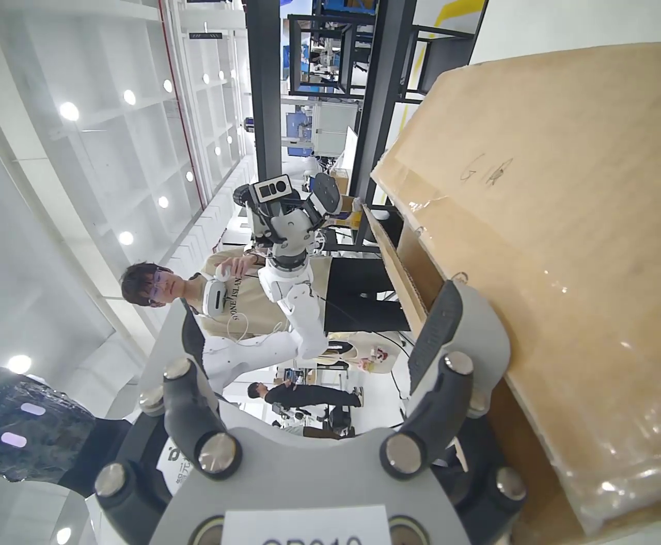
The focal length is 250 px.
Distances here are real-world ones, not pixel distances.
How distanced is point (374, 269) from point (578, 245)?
973mm

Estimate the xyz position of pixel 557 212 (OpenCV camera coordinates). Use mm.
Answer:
(80, -20, 81)

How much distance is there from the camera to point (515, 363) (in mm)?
79

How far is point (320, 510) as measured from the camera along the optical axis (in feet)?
0.155

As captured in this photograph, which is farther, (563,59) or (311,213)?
(311,213)

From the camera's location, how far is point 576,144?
0.269ft

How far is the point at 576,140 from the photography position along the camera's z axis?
83mm

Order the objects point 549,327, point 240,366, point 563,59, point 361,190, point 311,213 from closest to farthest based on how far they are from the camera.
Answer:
point 549,327
point 563,59
point 311,213
point 240,366
point 361,190

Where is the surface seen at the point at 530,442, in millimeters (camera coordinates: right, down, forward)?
(69, 57, 78)

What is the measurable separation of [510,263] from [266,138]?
2.410 feet

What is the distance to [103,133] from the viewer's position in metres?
3.291

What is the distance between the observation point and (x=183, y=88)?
13.900 feet

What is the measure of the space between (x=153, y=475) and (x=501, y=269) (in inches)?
5.12

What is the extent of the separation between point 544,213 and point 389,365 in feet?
5.455

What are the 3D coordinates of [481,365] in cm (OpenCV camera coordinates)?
(4.7, 2.9, 7.4)

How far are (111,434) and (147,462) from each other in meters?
0.535

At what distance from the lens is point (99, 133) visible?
3.229m

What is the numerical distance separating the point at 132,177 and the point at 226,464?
201.83 inches

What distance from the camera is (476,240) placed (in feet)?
0.357

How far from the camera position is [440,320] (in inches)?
3.40

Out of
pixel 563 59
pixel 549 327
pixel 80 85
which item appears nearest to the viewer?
pixel 549 327

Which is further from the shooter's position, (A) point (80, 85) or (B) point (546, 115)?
(A) point (80, 85)

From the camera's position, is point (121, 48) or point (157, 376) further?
point (121, 48)
